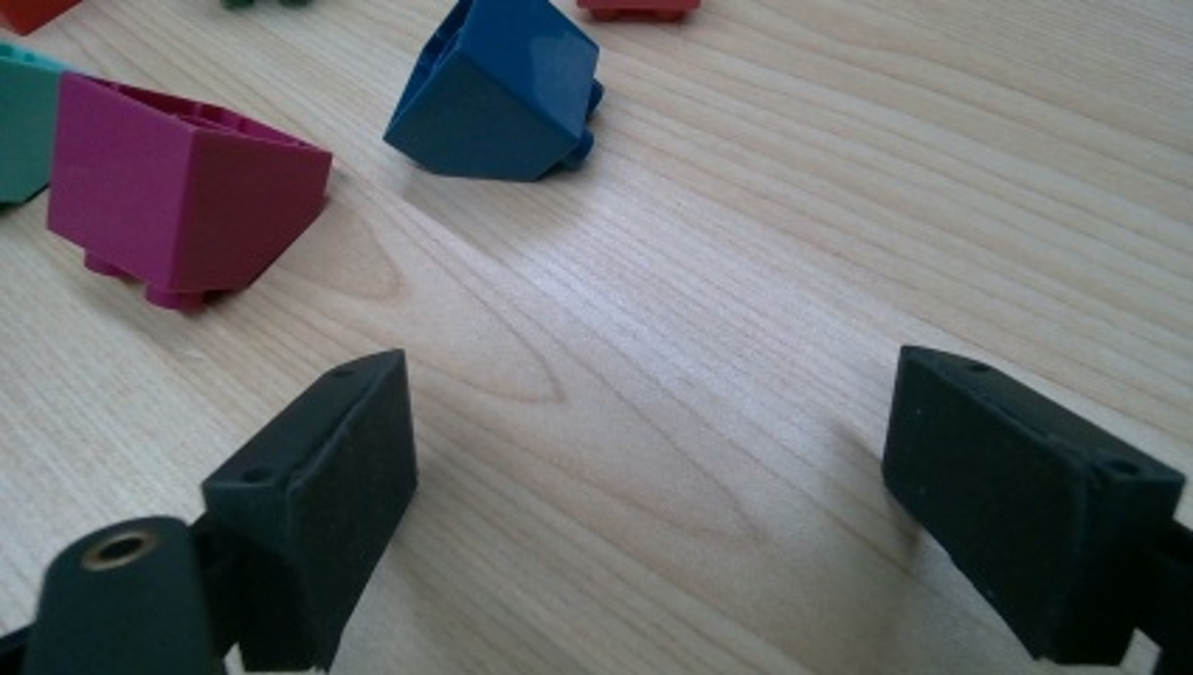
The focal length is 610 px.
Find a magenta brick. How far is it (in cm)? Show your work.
Location: (181, 181)
Endpoints: (156, 303), (202, 103)
Size in the image = sqrt((202 - 156)^2 + (303 - 103)^2) = 205 px
Real size ≈ 3.7 cm
Depth = focal length * real size / size in the image = 610 * 3.7 / 205 = 11.0 cm
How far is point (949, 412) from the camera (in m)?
0.074
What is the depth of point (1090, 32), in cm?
15.7
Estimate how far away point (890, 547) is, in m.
0.096
